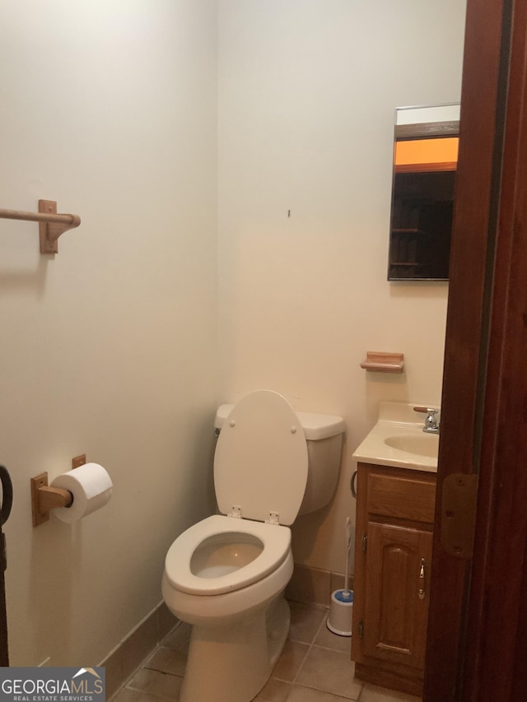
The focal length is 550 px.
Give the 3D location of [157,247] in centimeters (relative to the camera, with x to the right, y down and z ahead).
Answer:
(-37, -36, 190)

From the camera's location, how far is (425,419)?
2053 mm

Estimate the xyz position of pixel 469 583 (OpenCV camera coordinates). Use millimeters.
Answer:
(244, 275, 650)

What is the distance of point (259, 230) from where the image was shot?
2.24 m

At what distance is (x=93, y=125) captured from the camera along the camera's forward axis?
156 centimetres

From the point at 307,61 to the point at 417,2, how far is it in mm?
426

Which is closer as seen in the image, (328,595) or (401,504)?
(401,504)

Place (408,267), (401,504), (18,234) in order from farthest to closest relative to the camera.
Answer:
1. (408,267)
2. (401,504)
3. (18,234)

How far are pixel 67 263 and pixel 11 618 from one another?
93cm

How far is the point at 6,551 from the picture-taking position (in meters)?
1.24

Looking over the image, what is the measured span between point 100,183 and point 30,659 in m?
1.32

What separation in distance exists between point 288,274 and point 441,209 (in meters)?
0.63

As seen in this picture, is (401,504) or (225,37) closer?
(401,504)

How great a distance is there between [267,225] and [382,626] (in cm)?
152

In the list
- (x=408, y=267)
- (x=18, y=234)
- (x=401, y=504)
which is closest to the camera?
(x=18, y=234)

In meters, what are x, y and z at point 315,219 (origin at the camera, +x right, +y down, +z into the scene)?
(0.21, -0.52, 2.15)

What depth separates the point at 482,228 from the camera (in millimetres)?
601

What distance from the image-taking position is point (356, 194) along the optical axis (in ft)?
6.85

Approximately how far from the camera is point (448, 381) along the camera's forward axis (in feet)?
2.10

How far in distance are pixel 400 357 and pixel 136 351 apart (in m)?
0.98

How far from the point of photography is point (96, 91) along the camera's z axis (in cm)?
156

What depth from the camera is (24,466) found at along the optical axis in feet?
4.59

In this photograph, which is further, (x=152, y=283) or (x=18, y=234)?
(x=152, y=283)
